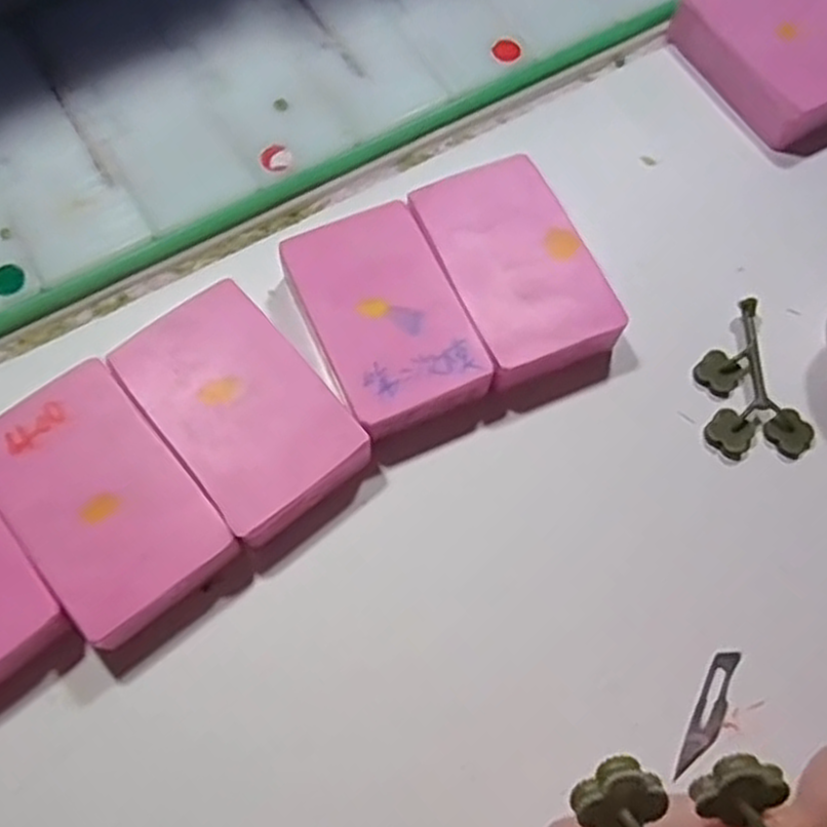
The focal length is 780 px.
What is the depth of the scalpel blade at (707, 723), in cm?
21.1
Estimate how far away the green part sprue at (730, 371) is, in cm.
24.4
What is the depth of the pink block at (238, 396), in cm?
22.9
